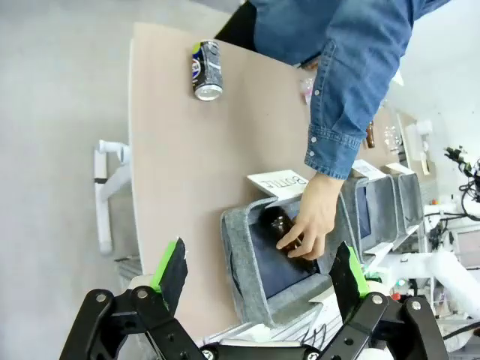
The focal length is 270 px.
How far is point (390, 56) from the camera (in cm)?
37.8
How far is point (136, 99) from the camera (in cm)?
43.4
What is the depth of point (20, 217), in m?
0.890
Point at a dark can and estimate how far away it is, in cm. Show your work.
Location: (206, 70)
Opposite edges: (192, 72), (221, 69)
Size in the image = √((221 − 192)² + (72 − 69)²) = 29 px
True size ≈ 5.6 cm
Distance from the camera = focal length × true size / size in the image = 270 × 5.6 / 29 = 52.1 cm
